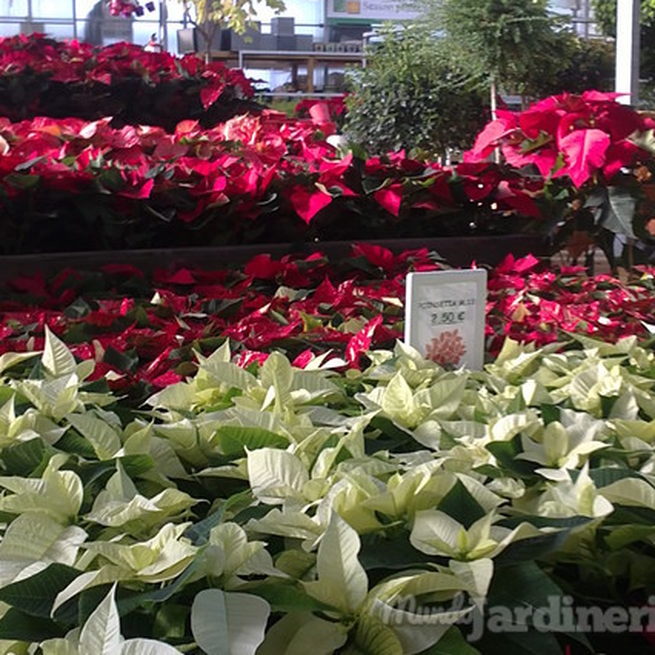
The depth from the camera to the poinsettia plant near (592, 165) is 12.3 ft.
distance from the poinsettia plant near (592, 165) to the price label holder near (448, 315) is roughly 2.9 ft
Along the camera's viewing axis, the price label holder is 9.9 ft out.
